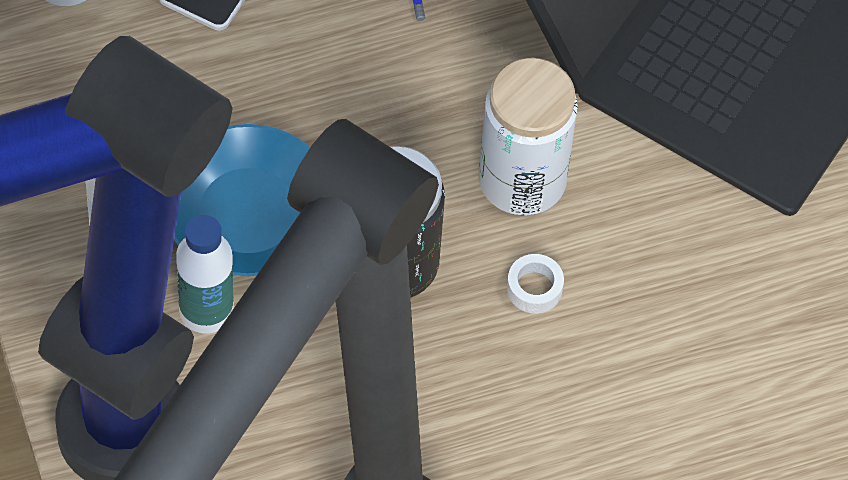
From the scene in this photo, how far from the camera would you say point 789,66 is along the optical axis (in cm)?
332.8

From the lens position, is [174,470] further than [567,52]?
No

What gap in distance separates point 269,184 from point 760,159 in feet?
1.424

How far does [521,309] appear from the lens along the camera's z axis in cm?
321.6

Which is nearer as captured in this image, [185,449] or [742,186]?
[185,449]

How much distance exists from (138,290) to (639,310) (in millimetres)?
526

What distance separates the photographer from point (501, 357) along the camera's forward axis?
3.194 m

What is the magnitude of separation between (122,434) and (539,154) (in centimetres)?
42.7

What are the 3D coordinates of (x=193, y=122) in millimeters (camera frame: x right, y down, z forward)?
(-169, -86, 2719)

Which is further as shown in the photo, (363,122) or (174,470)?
(363,122)

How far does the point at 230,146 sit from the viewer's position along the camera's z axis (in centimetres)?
326.6

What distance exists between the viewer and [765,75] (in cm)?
332.3

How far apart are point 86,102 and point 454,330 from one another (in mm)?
570

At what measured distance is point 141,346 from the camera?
9.695 feet

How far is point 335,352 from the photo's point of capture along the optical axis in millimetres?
3191

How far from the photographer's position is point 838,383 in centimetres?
319.4

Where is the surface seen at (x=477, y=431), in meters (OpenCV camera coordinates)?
(0.046, 0.163, 3.161)
